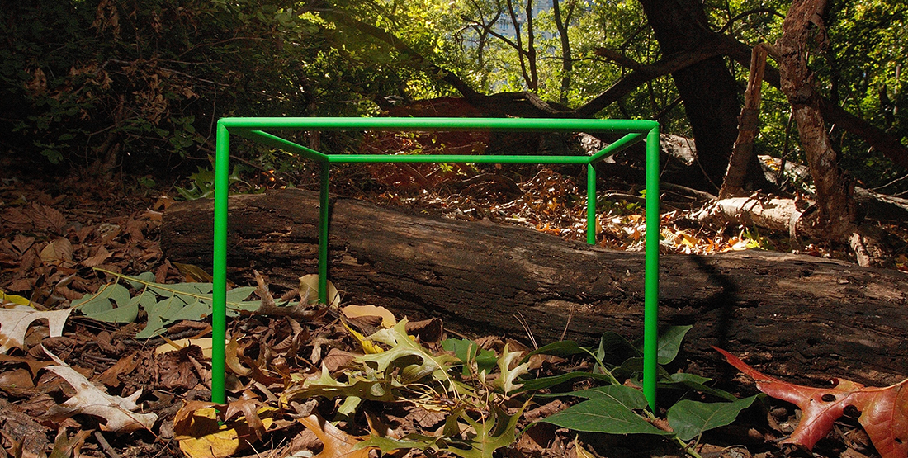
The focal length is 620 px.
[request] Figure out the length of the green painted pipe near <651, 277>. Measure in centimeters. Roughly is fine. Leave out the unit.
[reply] 30
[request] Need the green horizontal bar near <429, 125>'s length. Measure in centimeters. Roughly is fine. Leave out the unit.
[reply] 44
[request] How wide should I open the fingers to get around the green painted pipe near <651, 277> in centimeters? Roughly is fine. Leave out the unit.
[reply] 1
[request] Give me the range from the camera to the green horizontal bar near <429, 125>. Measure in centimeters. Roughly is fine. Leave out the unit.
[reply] 61
